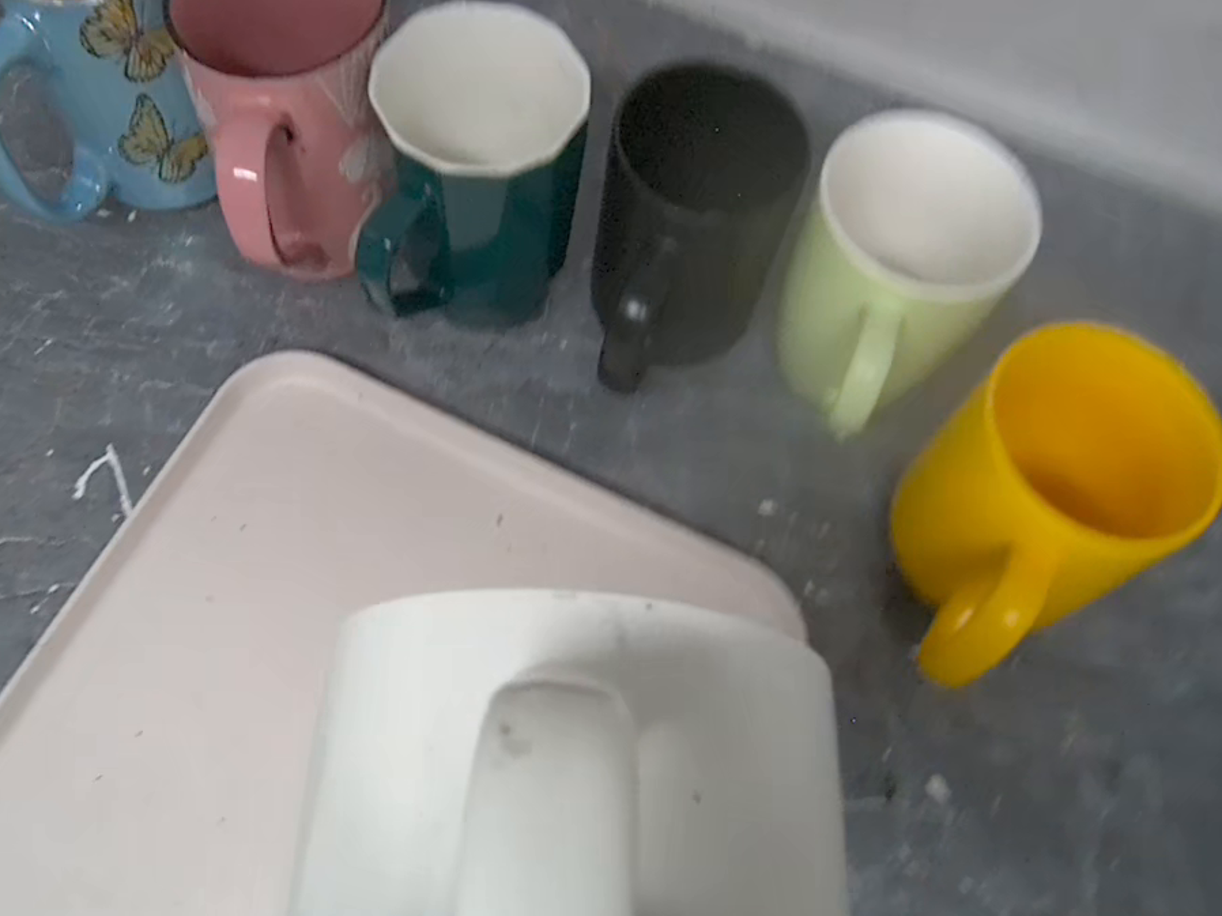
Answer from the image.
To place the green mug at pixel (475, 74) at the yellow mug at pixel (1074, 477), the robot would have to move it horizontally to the right in the image.
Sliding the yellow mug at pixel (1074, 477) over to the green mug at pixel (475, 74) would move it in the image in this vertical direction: up.
